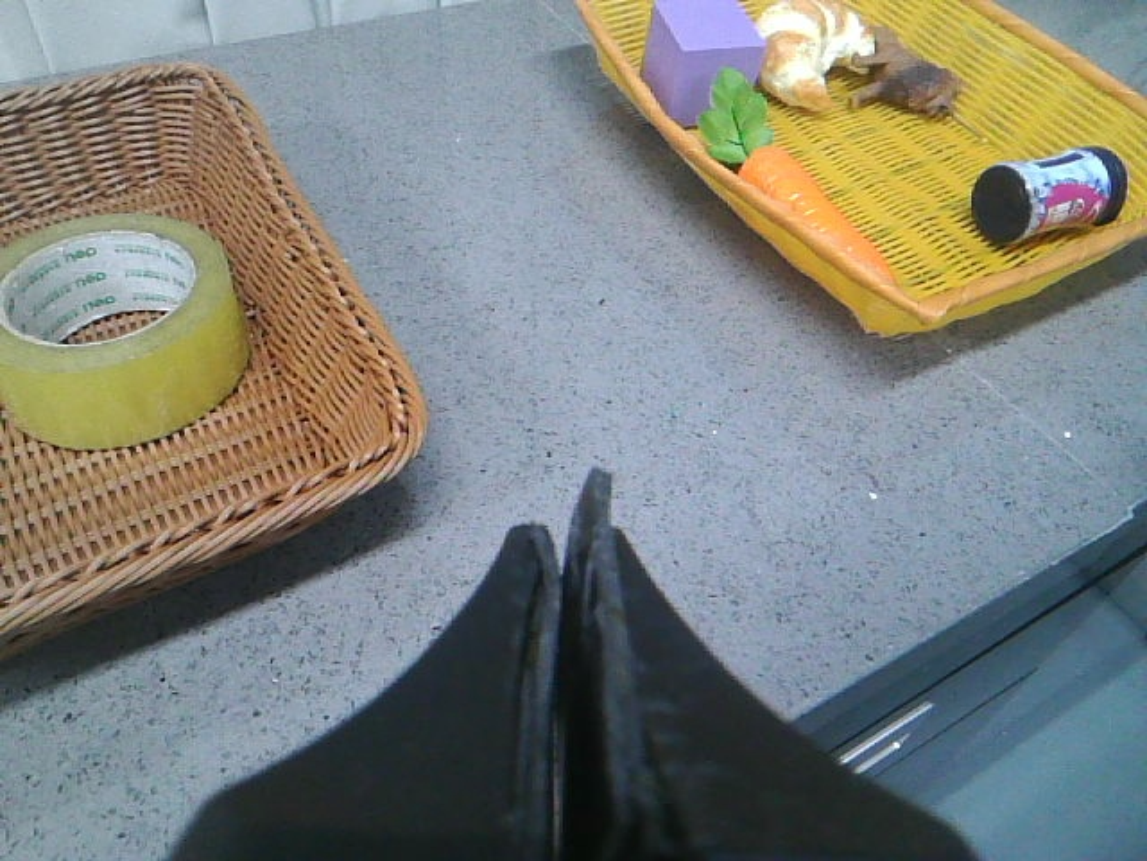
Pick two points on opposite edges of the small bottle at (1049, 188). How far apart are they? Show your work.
Physical span ≈ 4.0 cm
Opposite edges: (1043, 160), (1057, 226)
Span in the image = √((1057 - 1043)² + (226 - 160)²) = 67 px
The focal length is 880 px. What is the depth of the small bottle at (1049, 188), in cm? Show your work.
Depth = focal length · physical span / span in the image = 880 · 4.0 / 67 = 52.5 cm
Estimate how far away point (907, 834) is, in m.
0.056
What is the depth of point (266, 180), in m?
0.451
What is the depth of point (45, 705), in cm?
33.1
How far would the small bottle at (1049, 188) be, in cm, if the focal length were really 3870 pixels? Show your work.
Depth = focal length · physical span / span in the image = 3870 · 4.0 / 67 = 231.0 cm
